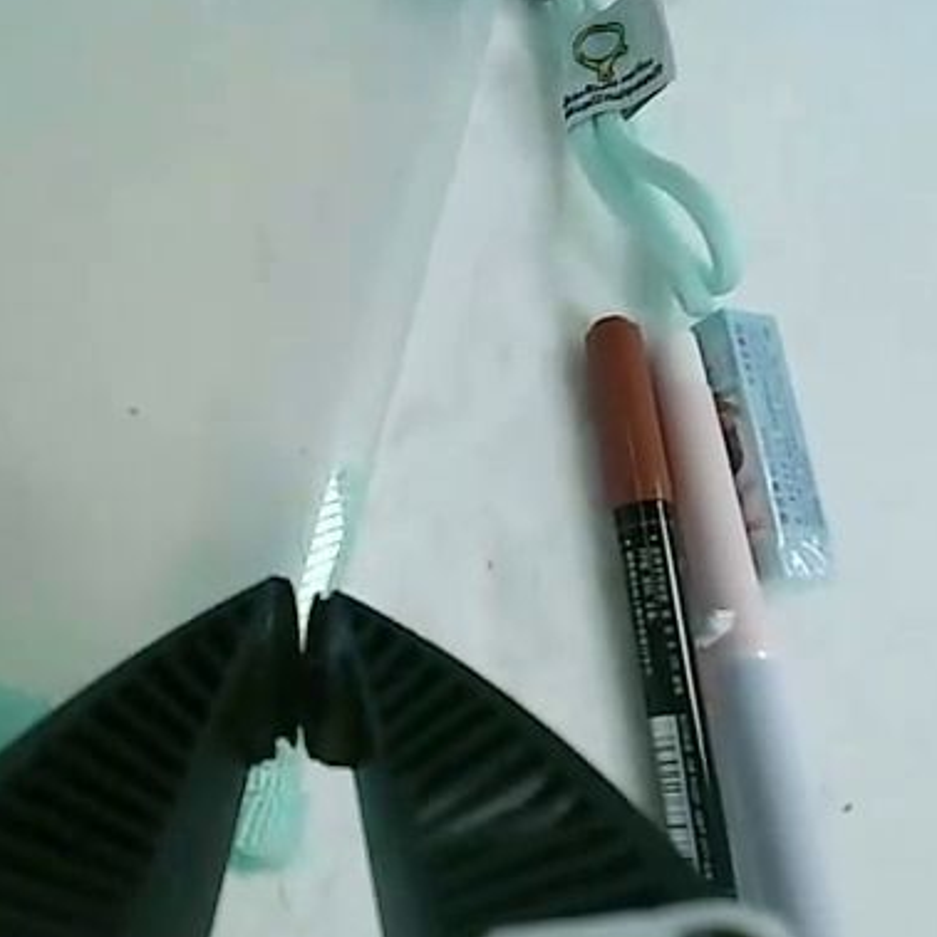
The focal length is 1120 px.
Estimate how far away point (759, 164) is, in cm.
29.0
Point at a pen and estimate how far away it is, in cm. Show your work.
Position in the image: (764, 777)
Endpoints: (700, 659), (770, 646)
Apparent size = sqrt((770 - 700)^2 + (659 - 646)^2) = 71 px
Physical size: about 1.5 cm
Depth = focal length * physical size / apparent size = 1120 * 1.5 / 71 = 23.7 cm
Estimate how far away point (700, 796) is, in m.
0.217
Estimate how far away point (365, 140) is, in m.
0.245
